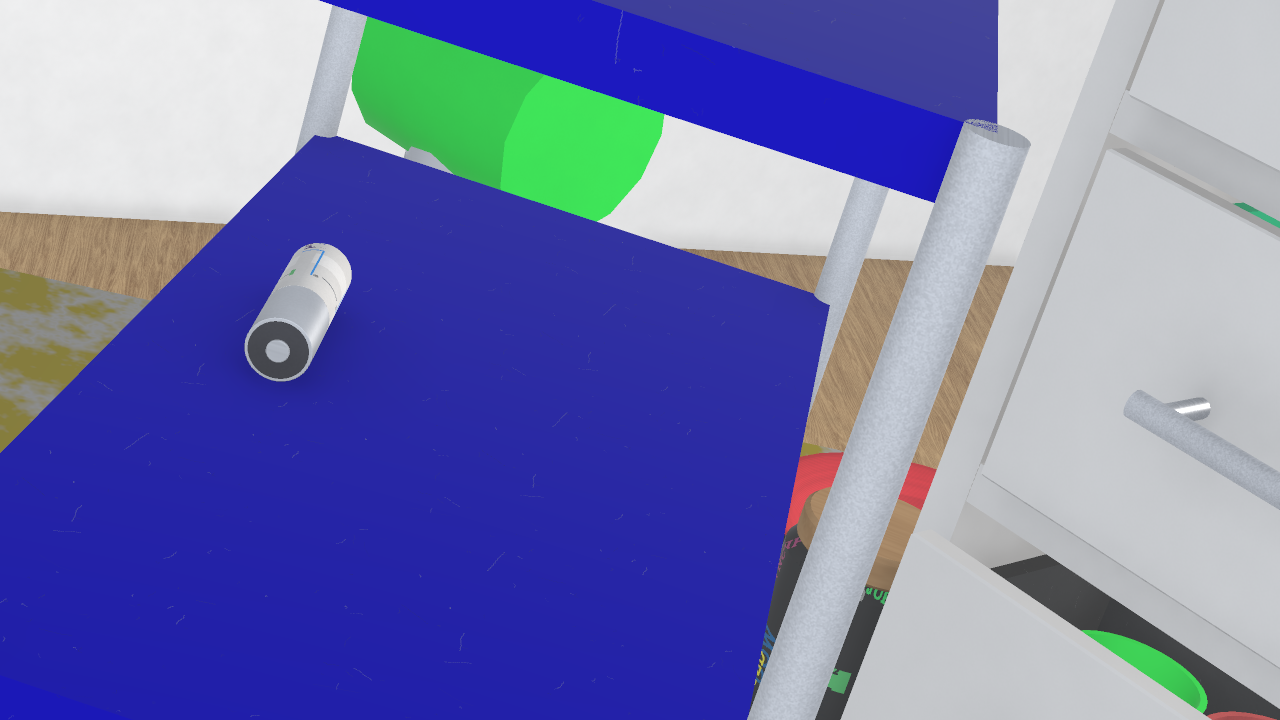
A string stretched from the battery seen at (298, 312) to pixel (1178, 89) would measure 33 centimeters.
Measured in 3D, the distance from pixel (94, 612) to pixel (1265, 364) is 44 centimeters.
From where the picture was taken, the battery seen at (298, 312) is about 75 centimeters away.
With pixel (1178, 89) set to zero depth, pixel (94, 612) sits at -27 centimeters.
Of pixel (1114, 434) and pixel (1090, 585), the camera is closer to pixel (1114, 434).
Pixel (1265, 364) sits 85 centimeters from the camera.
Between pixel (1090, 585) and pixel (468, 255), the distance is 32 centimeters.
